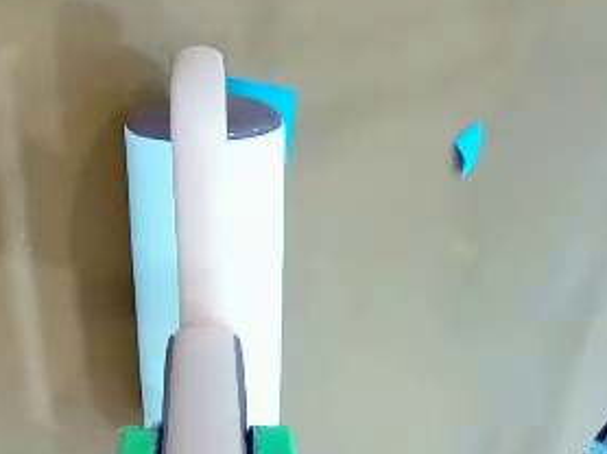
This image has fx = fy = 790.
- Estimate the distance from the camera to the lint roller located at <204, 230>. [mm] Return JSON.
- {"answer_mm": 151}
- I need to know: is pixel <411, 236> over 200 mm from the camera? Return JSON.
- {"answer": true}
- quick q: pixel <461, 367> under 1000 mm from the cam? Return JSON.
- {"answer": true}
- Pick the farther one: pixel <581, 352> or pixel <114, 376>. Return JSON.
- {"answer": "pixel <581, 352>"}
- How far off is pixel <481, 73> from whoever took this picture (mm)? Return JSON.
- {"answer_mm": 384}
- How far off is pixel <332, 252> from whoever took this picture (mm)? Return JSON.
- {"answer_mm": 313}
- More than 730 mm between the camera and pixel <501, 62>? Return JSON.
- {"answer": false}
